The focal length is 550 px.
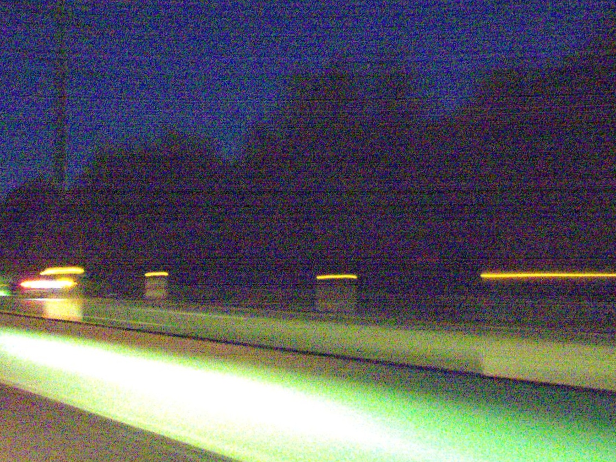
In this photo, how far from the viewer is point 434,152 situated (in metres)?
29.7

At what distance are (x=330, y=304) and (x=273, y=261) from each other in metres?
8.56

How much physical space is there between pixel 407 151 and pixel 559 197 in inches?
408

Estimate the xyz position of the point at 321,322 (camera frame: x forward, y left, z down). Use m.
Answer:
(16.98, -0.42, 2.75)

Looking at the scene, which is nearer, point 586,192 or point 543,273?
point 543,273

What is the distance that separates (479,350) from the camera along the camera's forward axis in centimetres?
1068

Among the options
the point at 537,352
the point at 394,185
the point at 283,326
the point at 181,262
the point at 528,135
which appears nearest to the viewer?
the point at 537,352

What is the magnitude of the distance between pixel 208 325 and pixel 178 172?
33289 mm

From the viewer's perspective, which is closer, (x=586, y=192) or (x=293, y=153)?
(x=586, y=192)

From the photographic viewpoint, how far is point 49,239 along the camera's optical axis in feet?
167

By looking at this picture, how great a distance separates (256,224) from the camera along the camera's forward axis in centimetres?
3665

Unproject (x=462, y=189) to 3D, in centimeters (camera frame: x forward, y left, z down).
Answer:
(2755, -754, -199)

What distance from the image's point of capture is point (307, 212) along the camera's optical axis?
34.6 metres

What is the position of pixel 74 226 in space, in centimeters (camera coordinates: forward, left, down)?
(5168, 2249, -46)

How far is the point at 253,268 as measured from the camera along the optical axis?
32.4 m

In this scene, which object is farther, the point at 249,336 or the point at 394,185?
the point at 394,185

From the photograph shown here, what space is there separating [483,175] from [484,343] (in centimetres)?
1620

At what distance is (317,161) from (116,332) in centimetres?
2395

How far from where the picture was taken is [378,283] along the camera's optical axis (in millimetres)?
28014

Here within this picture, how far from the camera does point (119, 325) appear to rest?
47.7 feet

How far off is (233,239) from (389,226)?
36.9 ft

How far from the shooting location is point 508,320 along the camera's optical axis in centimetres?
1978

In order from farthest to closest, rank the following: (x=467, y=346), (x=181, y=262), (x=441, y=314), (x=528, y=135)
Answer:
(x=181, y=262), (x=528, y=135), (x=441, y=314), (x=467, y=346)
